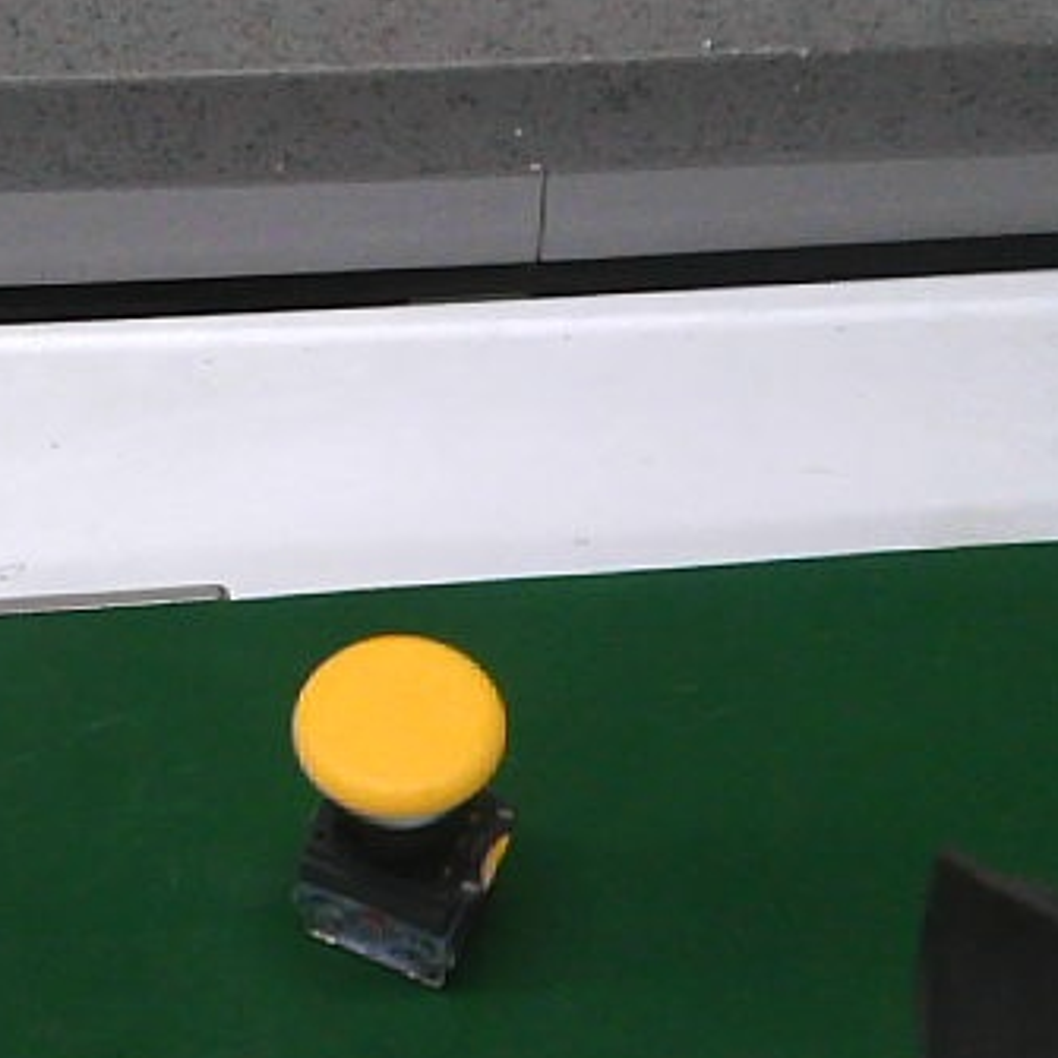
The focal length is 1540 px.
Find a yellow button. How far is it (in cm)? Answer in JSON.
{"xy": [402, 731], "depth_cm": 27.9}
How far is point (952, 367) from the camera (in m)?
0.529
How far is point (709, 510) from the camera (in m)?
0.494
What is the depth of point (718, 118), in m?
0.501
